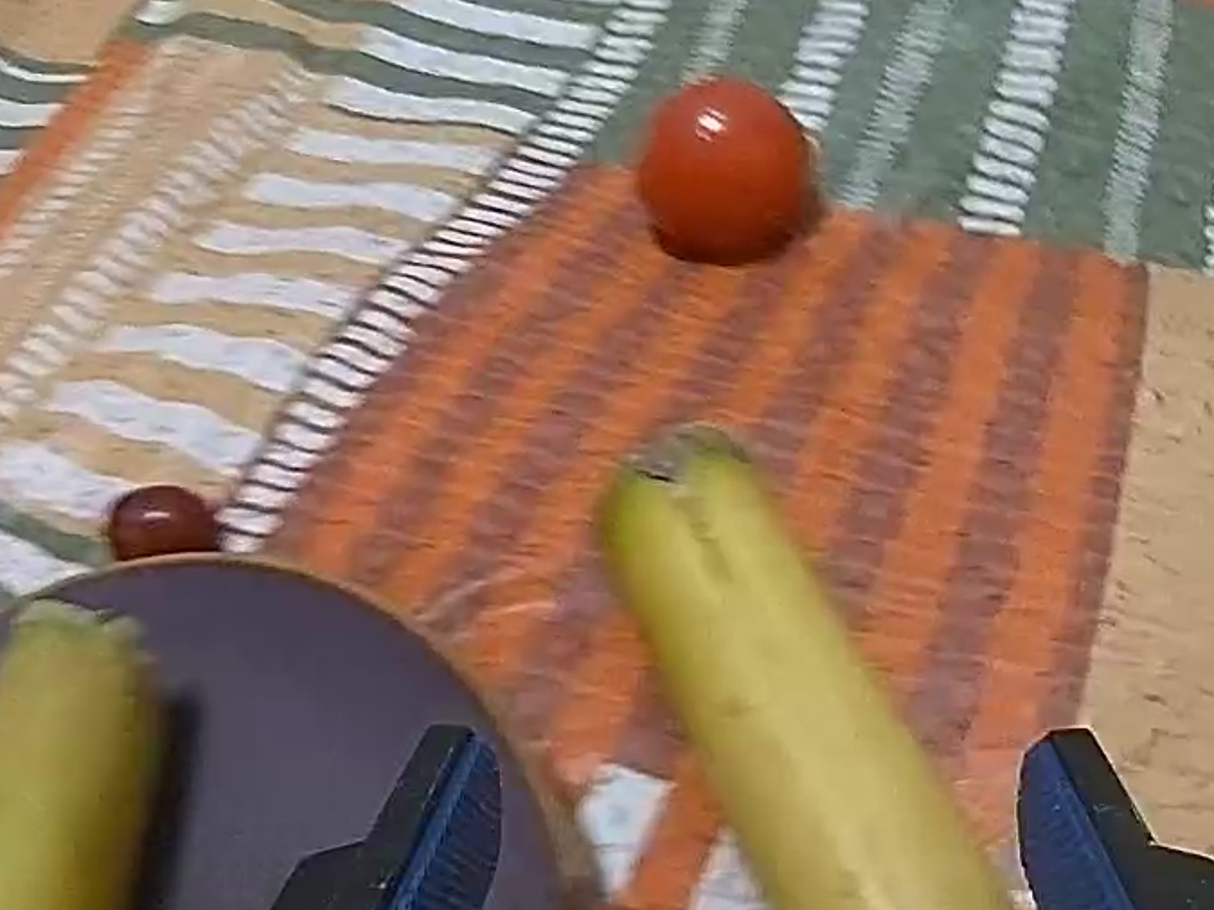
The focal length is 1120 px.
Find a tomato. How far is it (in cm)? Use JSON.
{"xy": [720, 171], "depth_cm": 28.0}
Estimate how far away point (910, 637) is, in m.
0.20
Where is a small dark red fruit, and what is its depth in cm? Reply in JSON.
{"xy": [155, 522], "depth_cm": 21.9}
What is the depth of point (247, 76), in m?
0.34
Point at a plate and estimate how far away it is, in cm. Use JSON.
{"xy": [355, 732], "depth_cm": 18.7}
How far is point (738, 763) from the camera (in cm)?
16.8
